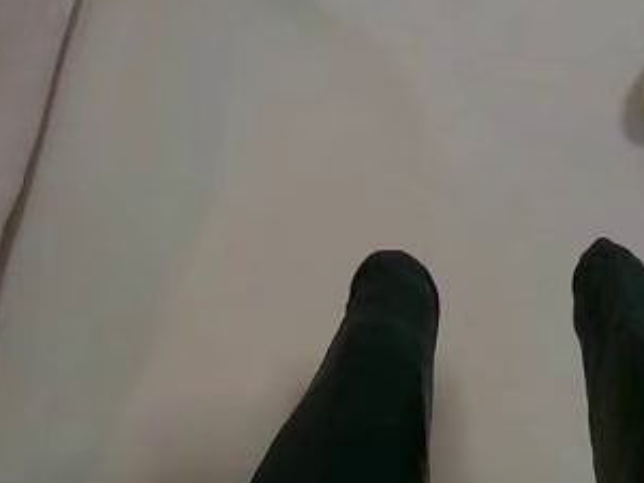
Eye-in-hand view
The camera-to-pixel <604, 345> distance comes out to 84 millimetres.
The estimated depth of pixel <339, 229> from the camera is 229 millimetres.
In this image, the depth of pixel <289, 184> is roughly 238 millimetres.
